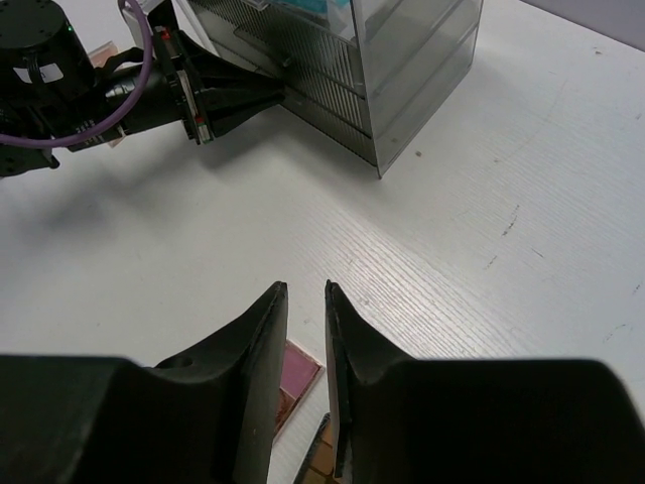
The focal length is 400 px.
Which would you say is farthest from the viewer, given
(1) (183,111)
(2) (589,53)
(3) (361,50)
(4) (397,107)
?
(2) (589,53)

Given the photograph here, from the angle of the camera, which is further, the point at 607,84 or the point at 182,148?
the point at 182,148

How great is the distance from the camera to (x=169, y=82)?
34.0cm

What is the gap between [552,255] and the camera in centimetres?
33.4

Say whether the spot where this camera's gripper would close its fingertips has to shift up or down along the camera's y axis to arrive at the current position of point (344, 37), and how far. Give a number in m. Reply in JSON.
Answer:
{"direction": "up", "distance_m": 0.153}

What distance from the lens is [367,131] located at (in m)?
0.337

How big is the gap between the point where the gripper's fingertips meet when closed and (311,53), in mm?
221

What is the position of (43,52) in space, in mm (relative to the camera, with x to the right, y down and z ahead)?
(-199, -139, 279)

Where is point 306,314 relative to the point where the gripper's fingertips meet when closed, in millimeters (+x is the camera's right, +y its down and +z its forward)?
(-8, 44, 211)

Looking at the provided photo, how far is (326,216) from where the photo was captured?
0.391m

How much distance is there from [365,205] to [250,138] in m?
0.158

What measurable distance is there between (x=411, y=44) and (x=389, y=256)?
17.5 centimetres

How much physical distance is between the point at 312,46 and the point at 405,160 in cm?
15.1

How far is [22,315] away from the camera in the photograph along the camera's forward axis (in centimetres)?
42.4

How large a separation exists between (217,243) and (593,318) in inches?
13.49

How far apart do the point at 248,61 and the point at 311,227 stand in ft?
0.608

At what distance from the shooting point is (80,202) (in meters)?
0.463

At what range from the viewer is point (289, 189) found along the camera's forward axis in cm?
41.0

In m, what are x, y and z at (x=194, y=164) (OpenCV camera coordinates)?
(-0.146, -0.094, 0.447)

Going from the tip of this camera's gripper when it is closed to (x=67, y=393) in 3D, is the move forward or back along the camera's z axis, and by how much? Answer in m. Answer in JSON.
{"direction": "back", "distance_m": 0.116}

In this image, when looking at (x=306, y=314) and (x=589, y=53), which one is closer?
(x=306, y=314)

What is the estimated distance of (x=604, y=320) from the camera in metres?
0.310

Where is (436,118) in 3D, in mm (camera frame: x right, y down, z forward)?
(117, -133, 404)

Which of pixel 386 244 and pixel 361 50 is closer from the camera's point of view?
pixel 361 50

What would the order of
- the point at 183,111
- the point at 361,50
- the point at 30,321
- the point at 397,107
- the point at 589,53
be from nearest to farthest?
the point at 361,50 < the point at 397,107 < the point at 183,111 < the point at 589,53 < the point at 30,321

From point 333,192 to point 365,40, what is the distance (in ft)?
0.551

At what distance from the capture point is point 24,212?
476 mm
